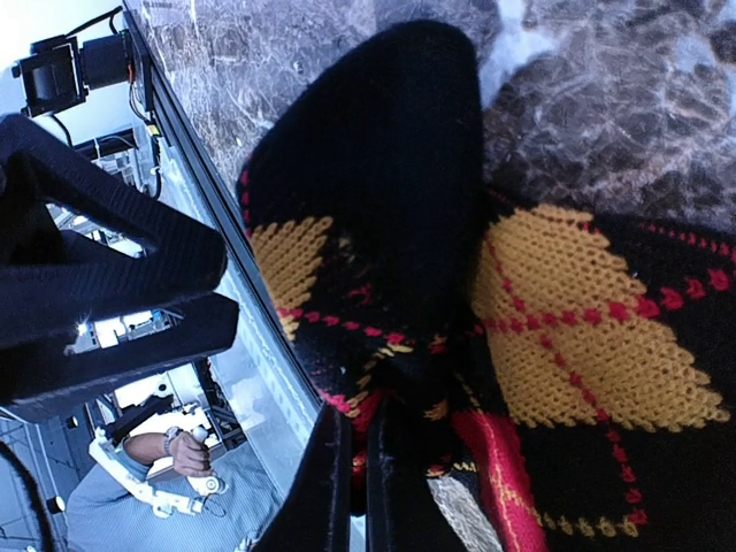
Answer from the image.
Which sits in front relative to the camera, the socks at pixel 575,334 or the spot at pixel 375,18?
the socks at pixel 575,334
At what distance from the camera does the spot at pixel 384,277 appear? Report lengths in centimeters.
approximately 6.2 cm
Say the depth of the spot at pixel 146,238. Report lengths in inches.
approximately 3.1 in
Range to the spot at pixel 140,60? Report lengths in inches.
approximately 12.4 in
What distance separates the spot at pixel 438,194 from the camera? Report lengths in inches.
approximately 2.1 in
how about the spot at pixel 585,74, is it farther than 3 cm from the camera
yes
